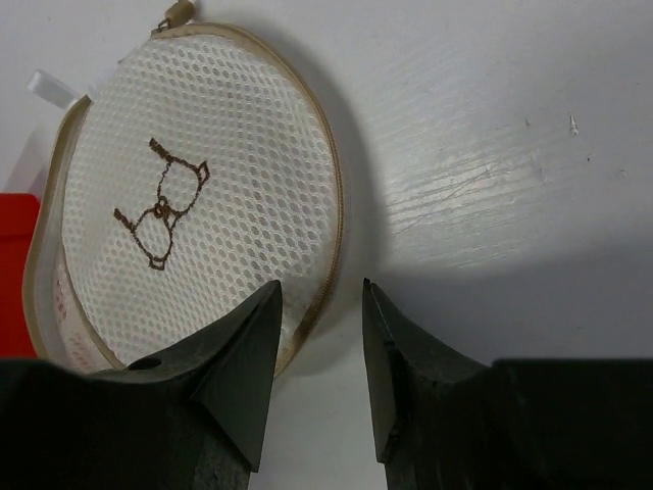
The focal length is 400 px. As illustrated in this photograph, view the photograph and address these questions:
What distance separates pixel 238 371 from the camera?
87 millimetres

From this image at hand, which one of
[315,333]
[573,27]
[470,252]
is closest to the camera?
[573,27]

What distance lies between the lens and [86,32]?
270 millimetres

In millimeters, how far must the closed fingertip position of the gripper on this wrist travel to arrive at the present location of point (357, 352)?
32

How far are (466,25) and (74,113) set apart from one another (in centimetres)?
18.8

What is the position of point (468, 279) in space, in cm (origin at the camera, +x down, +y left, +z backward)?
(1.2, -4.3, -12.9)

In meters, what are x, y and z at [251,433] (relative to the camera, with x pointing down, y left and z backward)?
(0.048, 0.021, -0.100)

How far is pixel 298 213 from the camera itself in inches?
5.85

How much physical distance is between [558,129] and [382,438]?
0.301 feet

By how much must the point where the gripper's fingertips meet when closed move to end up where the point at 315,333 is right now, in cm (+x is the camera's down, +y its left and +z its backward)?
(2.1, 0.3, -2.5)

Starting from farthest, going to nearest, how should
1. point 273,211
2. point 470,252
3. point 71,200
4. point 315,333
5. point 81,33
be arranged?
point 81,33
point 71,200
point 315,333
point 273,211
point 470,252

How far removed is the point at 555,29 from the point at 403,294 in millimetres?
91

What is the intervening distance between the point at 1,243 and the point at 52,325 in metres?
0.190

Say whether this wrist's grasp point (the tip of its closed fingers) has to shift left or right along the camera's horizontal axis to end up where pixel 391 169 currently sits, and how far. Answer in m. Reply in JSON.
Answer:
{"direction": "right", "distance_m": 0.025}

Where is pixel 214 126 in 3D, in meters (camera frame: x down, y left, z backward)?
(-0.047, 0.049, -0.163)

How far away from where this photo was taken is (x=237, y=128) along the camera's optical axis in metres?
0.158

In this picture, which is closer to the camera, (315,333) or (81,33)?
(315,333)

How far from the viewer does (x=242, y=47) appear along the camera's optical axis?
161 millimetres

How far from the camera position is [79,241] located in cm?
20.1

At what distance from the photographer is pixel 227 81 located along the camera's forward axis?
0.532 feet

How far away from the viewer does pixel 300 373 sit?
7.27 inches

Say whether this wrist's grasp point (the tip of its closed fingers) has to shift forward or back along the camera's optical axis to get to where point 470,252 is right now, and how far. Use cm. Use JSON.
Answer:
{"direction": "back", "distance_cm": 2.2}

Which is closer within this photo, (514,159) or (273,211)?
(514,159)

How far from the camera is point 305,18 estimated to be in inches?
6.09

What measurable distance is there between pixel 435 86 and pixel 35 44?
0.363 meters

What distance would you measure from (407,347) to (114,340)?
162 millimetres

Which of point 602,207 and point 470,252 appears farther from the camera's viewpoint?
point 470,252
